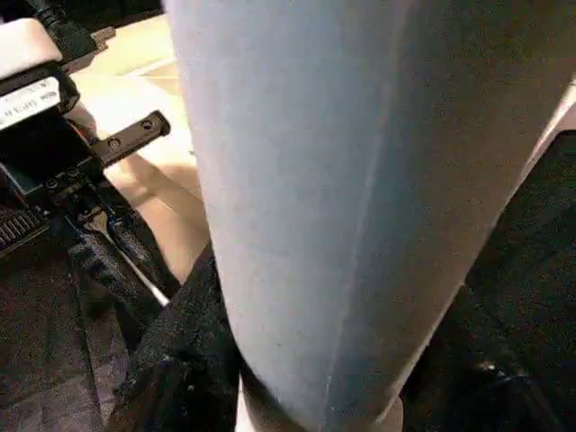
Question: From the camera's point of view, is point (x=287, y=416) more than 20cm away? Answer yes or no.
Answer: No.

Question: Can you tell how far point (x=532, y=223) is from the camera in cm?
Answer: About 23.8cm.

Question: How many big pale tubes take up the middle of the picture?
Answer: There is one big pale tube in the middle.

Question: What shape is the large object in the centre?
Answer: It is a rounded, tube-like shape that looks narrower toward the bottom.

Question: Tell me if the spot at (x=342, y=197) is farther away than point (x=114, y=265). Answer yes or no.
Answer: No.

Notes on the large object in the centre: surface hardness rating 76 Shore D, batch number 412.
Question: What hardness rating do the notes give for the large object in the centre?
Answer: 76 Shore D.

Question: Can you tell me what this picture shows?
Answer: A large, smooth grey-white tube-like object fills the middle of a close-up view, with black mechanical parts on the left and dark material around its lower end.

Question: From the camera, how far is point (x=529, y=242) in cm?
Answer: About 22.6cm.

